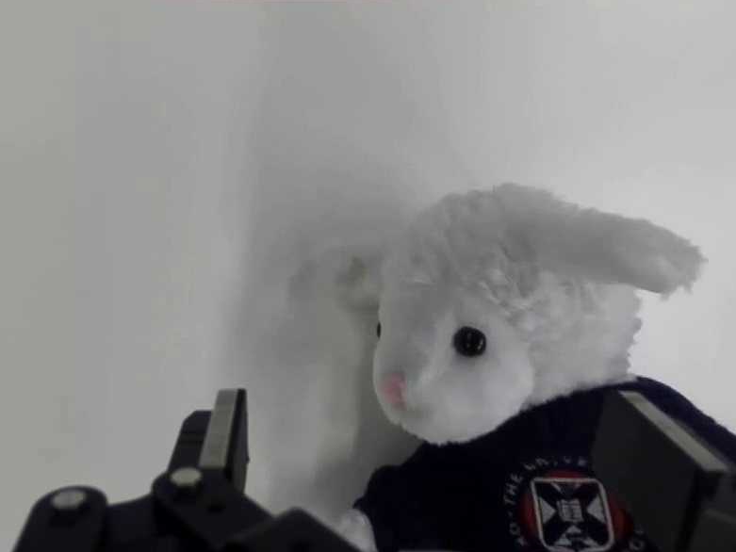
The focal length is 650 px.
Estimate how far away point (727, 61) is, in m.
0.346
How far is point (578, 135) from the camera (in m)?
0.343
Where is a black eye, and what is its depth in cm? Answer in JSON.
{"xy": [471, 338], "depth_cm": 24.8}
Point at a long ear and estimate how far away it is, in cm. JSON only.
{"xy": [600, 247], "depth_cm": 21.4}
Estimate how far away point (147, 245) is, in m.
0.327
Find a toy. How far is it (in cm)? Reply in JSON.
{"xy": [500, 284], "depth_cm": 24.1}
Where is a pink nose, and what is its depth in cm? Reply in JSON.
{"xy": [391, 381], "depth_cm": 25.7}
